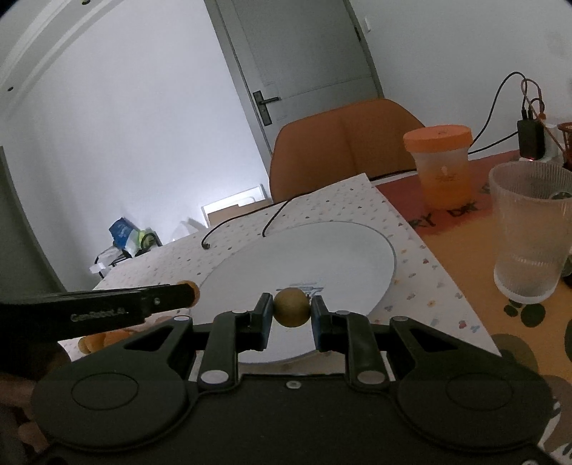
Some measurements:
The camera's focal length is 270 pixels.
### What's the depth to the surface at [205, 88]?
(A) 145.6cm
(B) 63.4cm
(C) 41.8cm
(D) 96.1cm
A

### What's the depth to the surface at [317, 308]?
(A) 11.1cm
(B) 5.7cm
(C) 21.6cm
A

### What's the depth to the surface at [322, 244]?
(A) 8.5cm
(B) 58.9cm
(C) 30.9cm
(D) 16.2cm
C

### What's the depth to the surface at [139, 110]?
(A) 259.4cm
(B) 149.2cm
B

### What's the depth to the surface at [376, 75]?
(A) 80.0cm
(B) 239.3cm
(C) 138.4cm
C

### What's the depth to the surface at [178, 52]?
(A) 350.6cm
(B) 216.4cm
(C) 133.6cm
C

